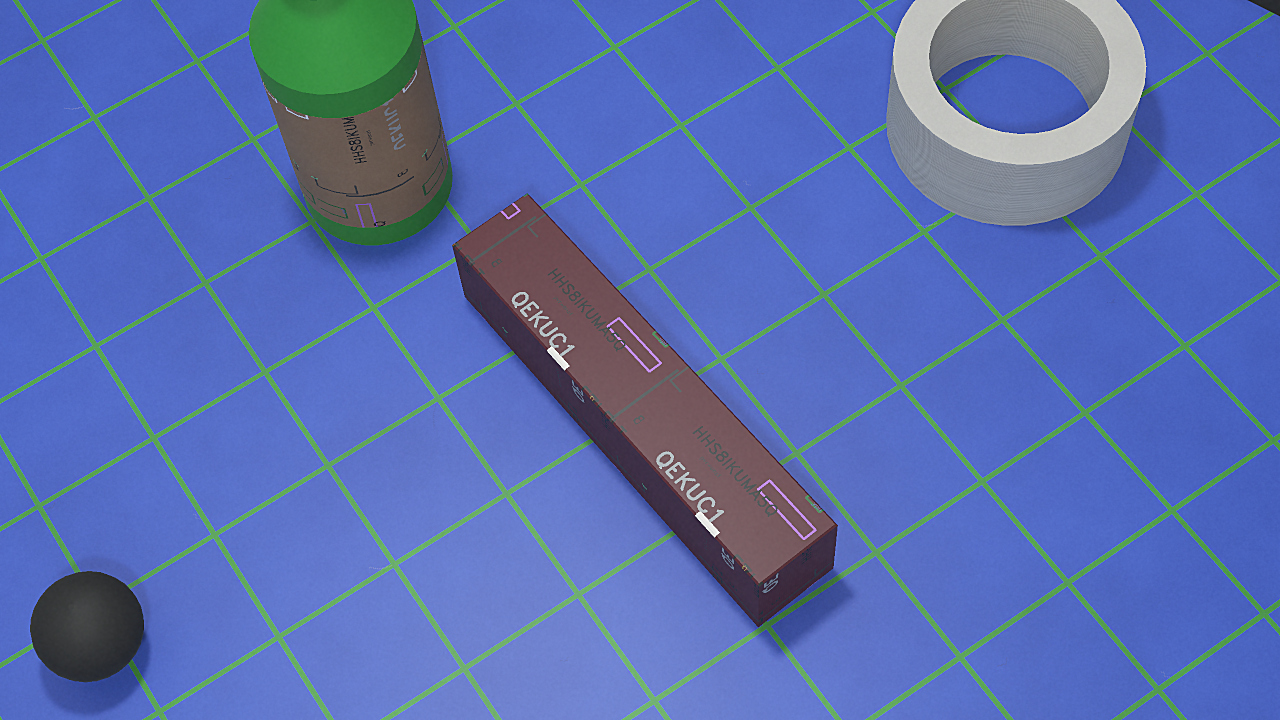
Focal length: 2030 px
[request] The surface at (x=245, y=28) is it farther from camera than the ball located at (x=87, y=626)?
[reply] Yes
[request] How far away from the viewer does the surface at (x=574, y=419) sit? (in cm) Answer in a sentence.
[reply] In this image, the depth of the surface at (x=574, y=419) is roughly 84.4 cm.
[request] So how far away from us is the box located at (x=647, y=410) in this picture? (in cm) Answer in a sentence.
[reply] The estimated depth of the box located at (x=647, y=410) from the camera is 79.7 cm.
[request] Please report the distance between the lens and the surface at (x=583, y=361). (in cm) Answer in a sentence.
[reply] Relative to the camera, the surface at (x=583, y=361) sits at a depth of 80.8 cm.
